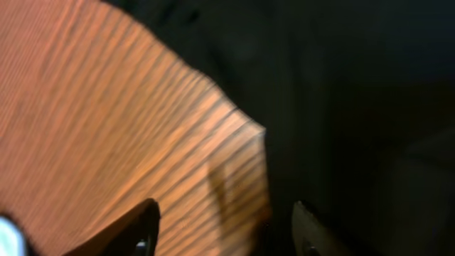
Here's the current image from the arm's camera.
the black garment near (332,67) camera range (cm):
11
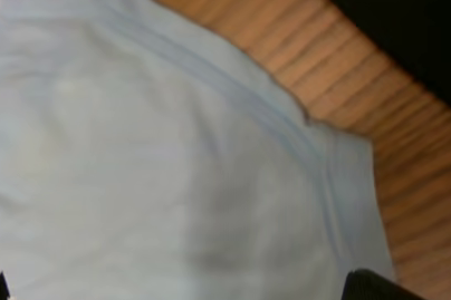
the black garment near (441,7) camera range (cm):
14
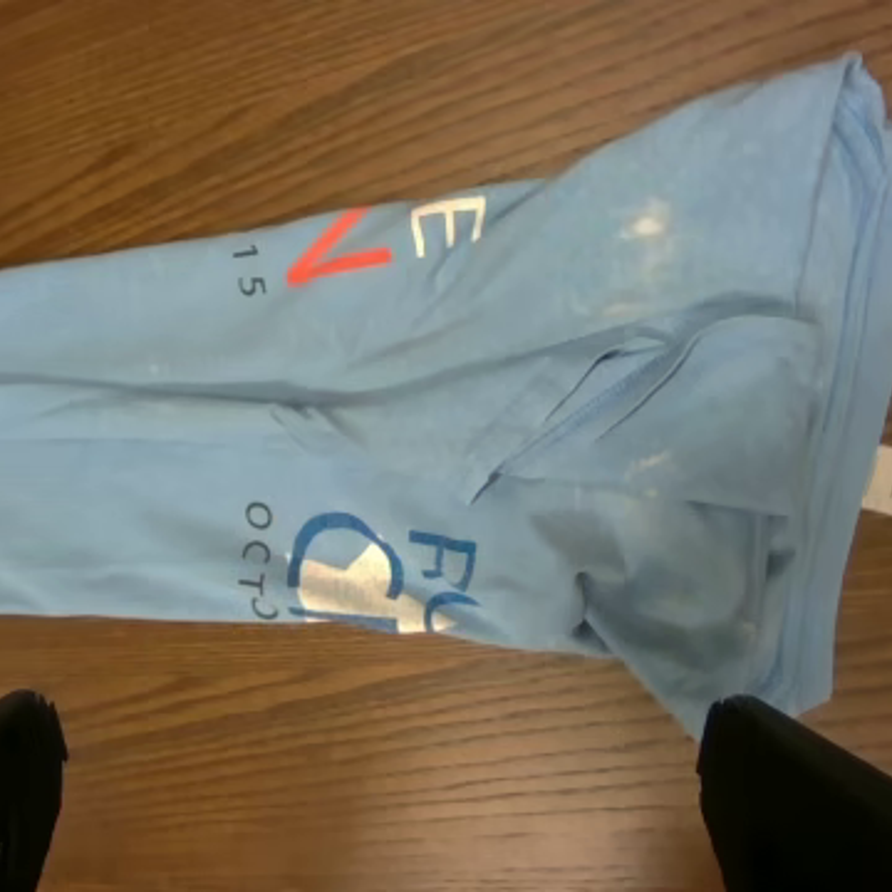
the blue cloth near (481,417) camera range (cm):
37
